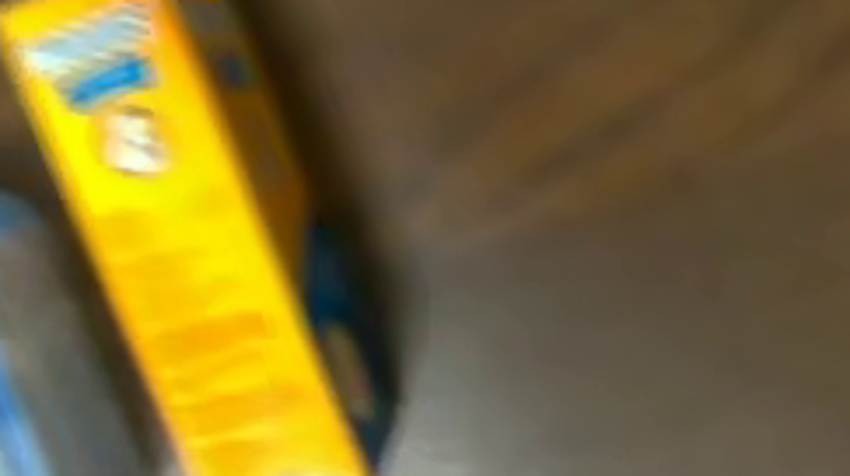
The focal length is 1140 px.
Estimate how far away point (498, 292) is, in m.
0.32
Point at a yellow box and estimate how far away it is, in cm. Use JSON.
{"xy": [131, 61], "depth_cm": 26.4}
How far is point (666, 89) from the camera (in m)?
0.31
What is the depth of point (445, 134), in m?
0.32
